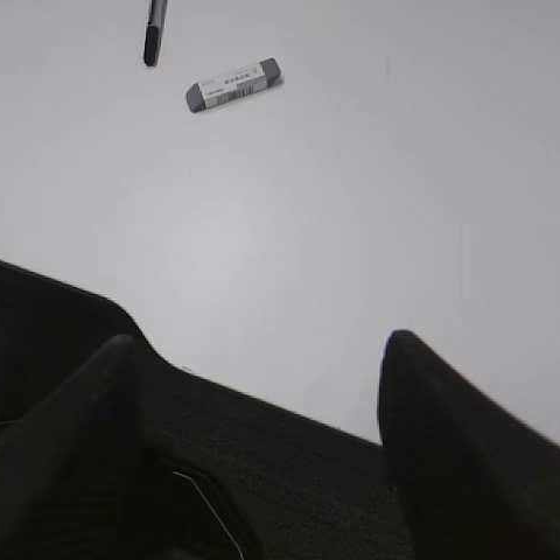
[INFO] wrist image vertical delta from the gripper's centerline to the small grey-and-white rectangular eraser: up 1.7 cm
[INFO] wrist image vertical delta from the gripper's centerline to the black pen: up 5.2 cm
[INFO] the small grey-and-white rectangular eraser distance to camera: 37.4 cm
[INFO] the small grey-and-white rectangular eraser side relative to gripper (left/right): left
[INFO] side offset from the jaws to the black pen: left 6.7 cm
